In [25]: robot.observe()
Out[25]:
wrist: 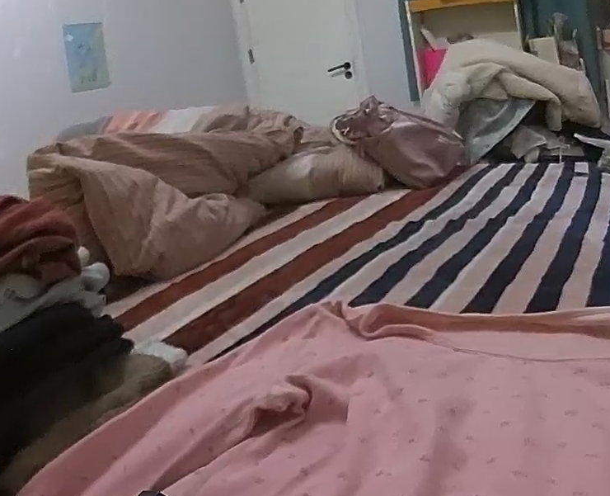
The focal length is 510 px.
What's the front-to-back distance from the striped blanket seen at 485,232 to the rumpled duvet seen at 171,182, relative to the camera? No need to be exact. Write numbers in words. Seventeen centimetres
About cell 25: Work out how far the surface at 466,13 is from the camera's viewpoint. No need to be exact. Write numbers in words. Two hundred sixty-seven centimetres
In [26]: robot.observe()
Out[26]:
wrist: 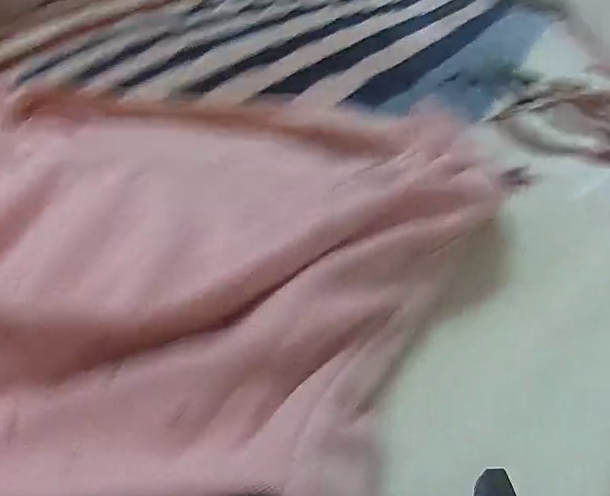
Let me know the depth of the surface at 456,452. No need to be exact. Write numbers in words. Fourteen centimetres
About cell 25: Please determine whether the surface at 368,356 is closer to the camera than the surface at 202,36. Yes
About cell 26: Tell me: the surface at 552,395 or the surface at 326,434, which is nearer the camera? The surface at 326,434
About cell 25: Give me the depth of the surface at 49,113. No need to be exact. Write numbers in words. Two hundred forty-five centimetres
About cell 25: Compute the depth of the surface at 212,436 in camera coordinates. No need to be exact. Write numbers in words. Thirty-six centimetres
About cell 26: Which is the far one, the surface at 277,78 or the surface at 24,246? The surface at 277,78
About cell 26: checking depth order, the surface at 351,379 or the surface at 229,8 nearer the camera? The surface at 351,379
